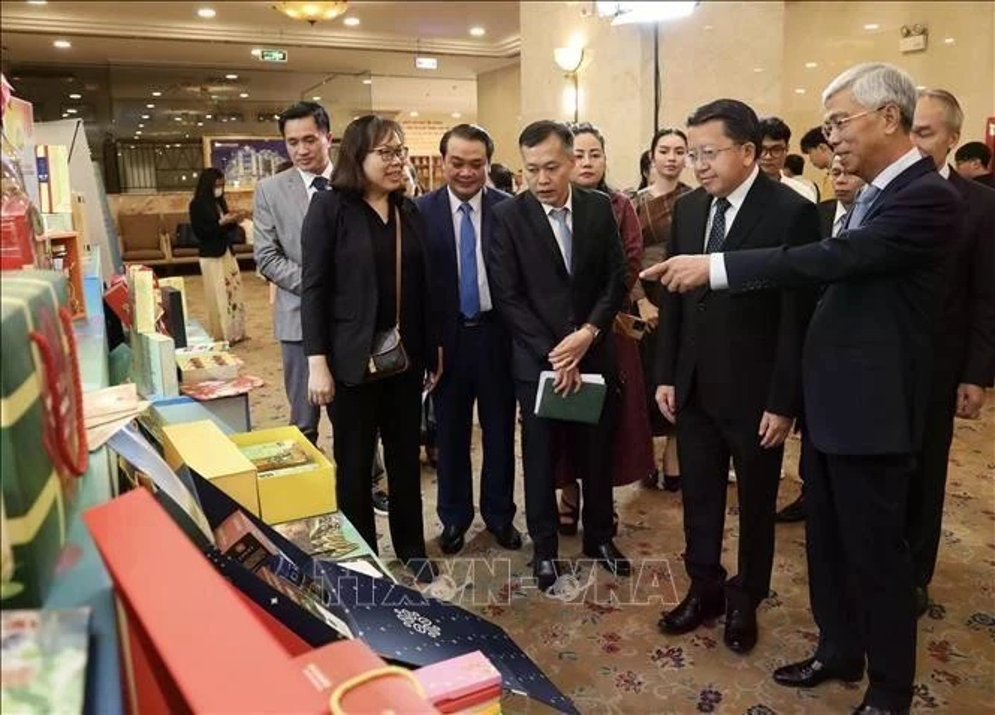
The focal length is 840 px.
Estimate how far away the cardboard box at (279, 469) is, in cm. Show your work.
Edges: (275, 427), (295, 521)
Real span ~ 19.3 cm
Span in the image = sqrt((295 - 275)**2 + (521 - 427)**2) = 96 px
Depth = focal length * real span / span in the image = 840 * 19.3 / 96 = 168.9 cm
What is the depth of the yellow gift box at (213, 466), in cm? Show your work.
Edges: (161, 428), (258, 496)
Real span ~ 21.6 cm
Span in the image = sqrt((258 - 161)**2 + (496 - 428)**2) = 118 px
Depth = focal length * real span / span in the image = 840 * 21.6 / 118 = 153.8 cm
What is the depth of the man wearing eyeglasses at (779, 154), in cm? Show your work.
Edges: (772, 117), (813, 202)
Real span ~ 42.9 cm
Span in the image = sqrt((813 - 772)**2 + (202 - 117)**2) = 94 px
Depth = focal length * real span / span in the image = 840 * 42.9 / 94 = 383.4 cm
